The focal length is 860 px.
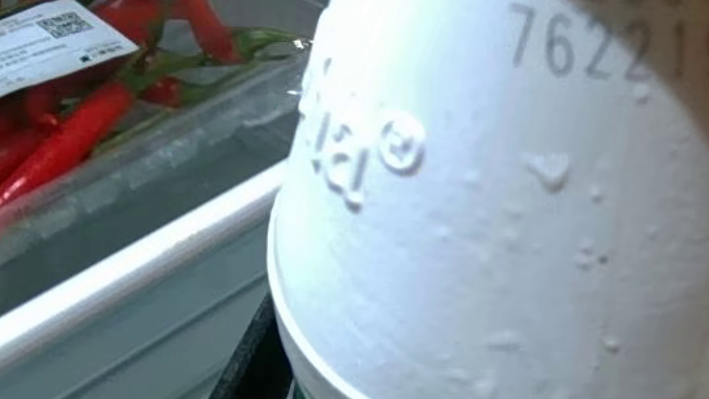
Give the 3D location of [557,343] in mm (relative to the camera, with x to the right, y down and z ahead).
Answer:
(15, 10, 60)

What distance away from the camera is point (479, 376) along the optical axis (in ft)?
0.206

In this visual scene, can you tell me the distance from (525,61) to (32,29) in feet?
0.821

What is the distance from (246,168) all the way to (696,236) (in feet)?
0.705

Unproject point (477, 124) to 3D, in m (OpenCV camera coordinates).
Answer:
(0.009, -0.005, 0.059)

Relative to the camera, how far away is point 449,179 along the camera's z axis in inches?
2.40

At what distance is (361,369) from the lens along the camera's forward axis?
69 millimetres

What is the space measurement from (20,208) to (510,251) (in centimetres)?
19.6

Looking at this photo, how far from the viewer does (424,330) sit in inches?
2.53

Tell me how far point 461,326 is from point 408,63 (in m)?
0.019

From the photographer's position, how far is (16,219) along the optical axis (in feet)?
0.764

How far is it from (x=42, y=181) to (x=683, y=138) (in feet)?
0.703

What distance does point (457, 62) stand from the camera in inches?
2.32

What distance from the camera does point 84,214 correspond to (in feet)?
0.811

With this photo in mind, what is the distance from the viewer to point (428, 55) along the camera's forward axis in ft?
0.198

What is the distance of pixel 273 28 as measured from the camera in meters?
0.295

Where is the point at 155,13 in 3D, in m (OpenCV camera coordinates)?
(-0.063, -0.059, 0.294)
